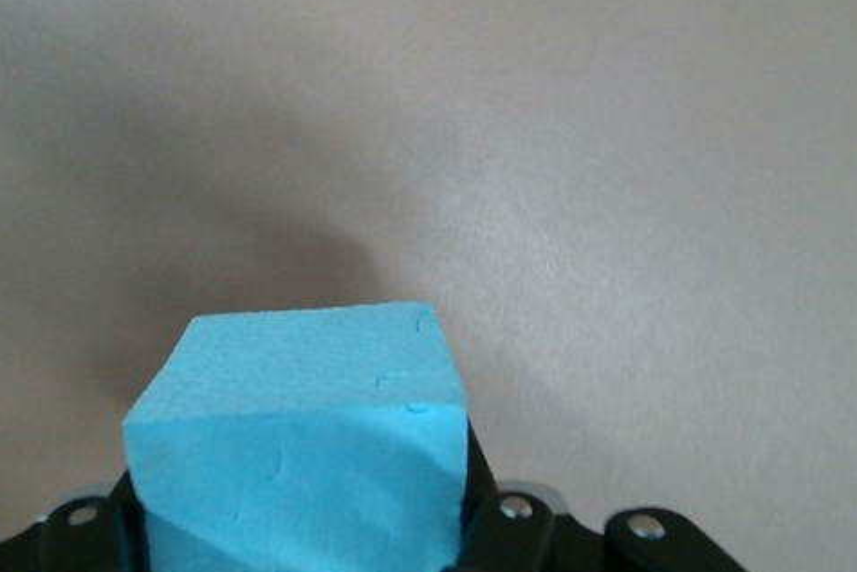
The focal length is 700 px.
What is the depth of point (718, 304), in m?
0.233
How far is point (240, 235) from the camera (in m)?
0.232
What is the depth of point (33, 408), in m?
0.231
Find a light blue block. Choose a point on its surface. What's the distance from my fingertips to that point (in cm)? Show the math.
Where the fingertips would meet: pixel (316, 437), depth ≈ 16.4 cm
Light blue block: pixel (296, 441), depth ≈ 11.9 cm
Ahead = object depth − fingertip depth = 11.9 − 16.4 = -4.5 cm
Right of the fingertips ≈ 0.0 cm
Down from the fingertips ≈ -1.6 cm
Total distance = √(ahead² + right² + down²) = √((-4.5)² + 0.0² + (-1.6)²) = 4.8 cm
